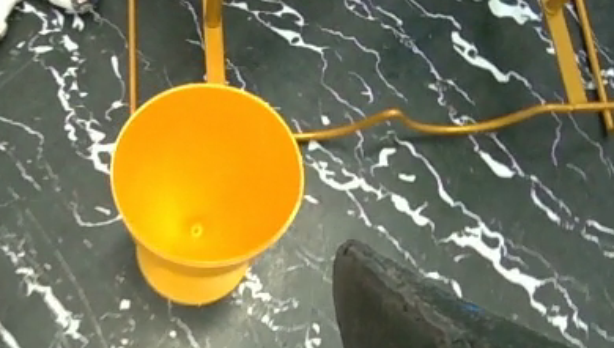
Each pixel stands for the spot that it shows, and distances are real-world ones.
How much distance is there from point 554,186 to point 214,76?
0.249 metres

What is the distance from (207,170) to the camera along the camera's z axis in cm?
33.9

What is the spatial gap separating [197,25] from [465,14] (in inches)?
7.93

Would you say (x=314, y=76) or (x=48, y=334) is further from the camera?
(x=314, y=76)

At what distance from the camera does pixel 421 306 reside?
10.7cm

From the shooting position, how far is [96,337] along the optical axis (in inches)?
16.37

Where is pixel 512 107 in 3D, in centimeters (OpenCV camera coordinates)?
(14.3, -4.7, 52.3)

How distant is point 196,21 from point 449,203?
222mm

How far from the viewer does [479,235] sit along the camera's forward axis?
19.19 inches

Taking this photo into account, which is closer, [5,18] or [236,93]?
[236,93]

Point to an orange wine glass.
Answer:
(205, 188)

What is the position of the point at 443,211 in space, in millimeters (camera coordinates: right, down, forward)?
(89, 26, 488)

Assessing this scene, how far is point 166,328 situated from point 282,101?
178mm

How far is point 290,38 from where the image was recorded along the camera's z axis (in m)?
0.509

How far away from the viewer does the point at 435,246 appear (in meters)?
0.479

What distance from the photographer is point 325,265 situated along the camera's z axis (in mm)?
460

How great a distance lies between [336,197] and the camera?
47.6 cm

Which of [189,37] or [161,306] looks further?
[189,37]
